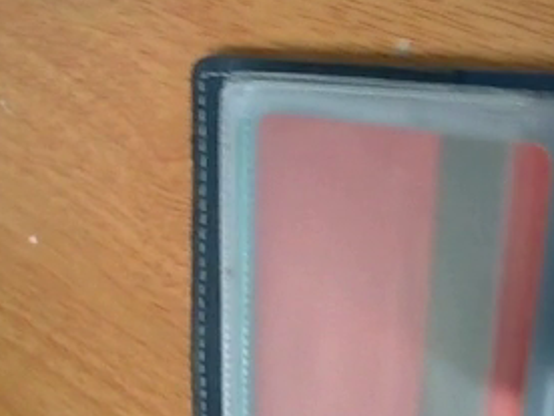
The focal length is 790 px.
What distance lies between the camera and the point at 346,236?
0.435 ft

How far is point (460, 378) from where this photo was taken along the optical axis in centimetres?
12.2

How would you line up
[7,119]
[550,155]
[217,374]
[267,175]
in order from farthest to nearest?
[7,119], [217,374], [267,175], [550,155]

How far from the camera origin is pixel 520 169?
111 mm

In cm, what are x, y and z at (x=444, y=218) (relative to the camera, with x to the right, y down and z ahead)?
(2.6, 0.2, 12.0)

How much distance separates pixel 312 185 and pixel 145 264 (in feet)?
0.20

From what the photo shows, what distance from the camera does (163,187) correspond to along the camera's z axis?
17.5 cm

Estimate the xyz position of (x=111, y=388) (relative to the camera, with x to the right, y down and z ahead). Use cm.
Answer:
(-4.1, 4.6, 19.9)

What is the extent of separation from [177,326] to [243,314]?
0.104ft

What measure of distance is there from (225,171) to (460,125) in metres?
0.05

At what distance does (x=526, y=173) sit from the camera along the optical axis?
0.11 metres

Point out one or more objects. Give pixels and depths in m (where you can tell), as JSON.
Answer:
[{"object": "clear pocket", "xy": [235, 318]}, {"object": "red card", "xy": [352, 358], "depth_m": 0.136}]

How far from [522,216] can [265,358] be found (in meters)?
0.06

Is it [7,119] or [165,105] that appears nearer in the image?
[165,105]

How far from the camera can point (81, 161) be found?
191 mm

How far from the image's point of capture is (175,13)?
164mm

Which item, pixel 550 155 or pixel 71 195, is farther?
pixel 71 195

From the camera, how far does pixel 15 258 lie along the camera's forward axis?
8.49 inches
